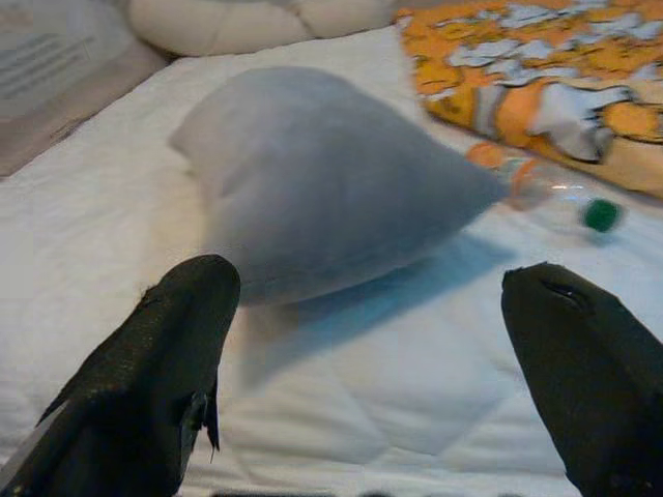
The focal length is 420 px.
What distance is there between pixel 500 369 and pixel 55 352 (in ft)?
1.349

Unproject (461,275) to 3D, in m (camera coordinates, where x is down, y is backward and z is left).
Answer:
(0.023, -0.395, -0.117)

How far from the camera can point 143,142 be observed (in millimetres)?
771

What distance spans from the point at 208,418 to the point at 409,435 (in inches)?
11.09

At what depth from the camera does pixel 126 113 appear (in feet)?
2.988

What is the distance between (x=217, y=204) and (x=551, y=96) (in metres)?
0.420

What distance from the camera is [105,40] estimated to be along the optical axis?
103.2 cm

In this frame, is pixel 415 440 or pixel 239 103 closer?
pixel 415 440

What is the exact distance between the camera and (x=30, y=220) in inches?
24.27

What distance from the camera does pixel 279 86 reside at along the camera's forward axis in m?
0.392

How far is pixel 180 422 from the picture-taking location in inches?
2.77

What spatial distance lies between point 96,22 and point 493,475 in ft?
4.038

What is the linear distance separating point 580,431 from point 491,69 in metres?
0.790

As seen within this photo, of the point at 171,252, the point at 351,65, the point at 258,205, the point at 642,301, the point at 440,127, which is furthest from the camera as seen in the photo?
the point at 351,65

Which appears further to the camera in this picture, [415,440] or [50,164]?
[50,164]

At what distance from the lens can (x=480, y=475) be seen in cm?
31.5

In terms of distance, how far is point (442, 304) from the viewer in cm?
37.6

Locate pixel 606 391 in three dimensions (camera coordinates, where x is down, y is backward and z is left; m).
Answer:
(0.022, -0.066, -0.042)

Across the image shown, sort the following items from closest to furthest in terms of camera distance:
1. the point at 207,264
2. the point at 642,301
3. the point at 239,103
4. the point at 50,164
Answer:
the point at 207,264 → the point at 642,301 → the point at 239,103 → the point at 50,164

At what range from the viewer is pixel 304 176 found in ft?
0.993

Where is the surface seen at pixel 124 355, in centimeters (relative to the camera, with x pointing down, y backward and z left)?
(1.5, -6.2, 3.1)

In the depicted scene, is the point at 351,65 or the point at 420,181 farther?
the point at 351,65

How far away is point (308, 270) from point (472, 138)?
0.386 m
